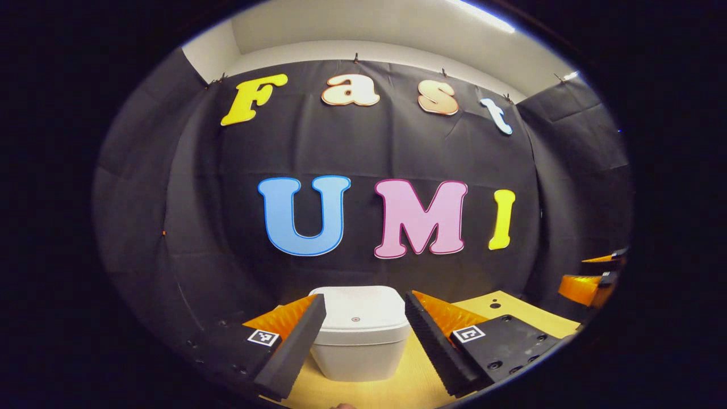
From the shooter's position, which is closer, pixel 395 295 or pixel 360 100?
pixel 395 295

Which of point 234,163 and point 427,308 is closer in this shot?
point 427,308

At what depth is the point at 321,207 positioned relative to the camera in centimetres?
60.4

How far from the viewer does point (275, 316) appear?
0.291 ft

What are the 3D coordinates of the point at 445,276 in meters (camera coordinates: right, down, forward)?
(0.342, 0.318, 0.659)

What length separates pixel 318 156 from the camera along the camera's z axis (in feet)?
1.969

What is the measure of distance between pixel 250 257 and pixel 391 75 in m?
1.087

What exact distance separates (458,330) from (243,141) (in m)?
0.827

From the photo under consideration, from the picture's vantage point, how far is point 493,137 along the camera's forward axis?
0.615m

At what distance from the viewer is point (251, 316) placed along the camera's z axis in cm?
60.3

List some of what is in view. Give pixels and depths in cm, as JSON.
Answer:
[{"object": "bin", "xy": [360, 341], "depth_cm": 22.1}]

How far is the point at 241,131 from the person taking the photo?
1.852 feet

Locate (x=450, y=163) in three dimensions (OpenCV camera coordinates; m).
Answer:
(0.331, -0.200, 0.618)

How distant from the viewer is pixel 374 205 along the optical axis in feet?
2.019

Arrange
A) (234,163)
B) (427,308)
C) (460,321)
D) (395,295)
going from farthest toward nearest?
(234,163), (395,295), (427,308), (460,321)

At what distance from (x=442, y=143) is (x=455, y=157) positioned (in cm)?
8.2

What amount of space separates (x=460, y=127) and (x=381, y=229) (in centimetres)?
58.7

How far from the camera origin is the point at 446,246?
2.076 ft
